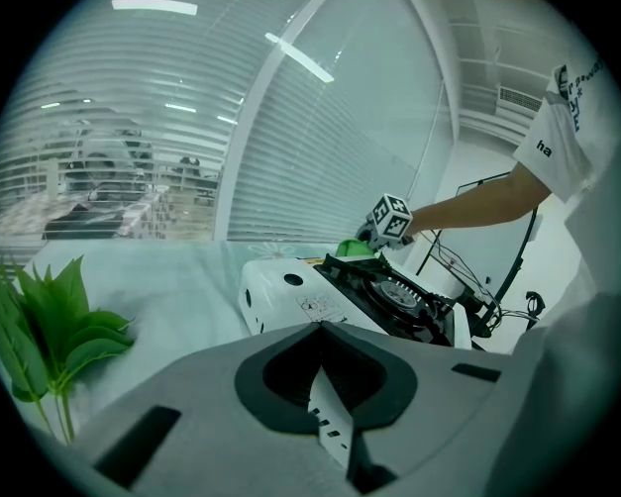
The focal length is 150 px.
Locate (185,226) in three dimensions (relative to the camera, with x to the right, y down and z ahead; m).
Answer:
(-0.301, -0.054, 0.299)

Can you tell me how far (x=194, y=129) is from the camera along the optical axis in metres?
0.217

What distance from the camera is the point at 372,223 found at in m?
0.373

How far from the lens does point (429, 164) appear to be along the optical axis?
983 millimetres

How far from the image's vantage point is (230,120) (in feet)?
0.809

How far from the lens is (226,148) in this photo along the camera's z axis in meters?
0.275

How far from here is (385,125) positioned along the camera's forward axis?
51.4 centimetres

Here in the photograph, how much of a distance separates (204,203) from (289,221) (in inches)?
10.46

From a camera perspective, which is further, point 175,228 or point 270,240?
point 270,240

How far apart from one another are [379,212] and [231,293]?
34.3 centimetres

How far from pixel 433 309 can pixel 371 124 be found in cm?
67.1

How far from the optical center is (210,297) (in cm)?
19.4

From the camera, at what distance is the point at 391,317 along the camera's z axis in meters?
0.160

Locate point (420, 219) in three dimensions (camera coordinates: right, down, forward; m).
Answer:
(0.266, -0.071, 0.309)

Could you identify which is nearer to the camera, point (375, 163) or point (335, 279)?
point (335, 279)

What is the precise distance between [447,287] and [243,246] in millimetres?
2330

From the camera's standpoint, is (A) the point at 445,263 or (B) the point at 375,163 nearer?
(B) the point at 375,163
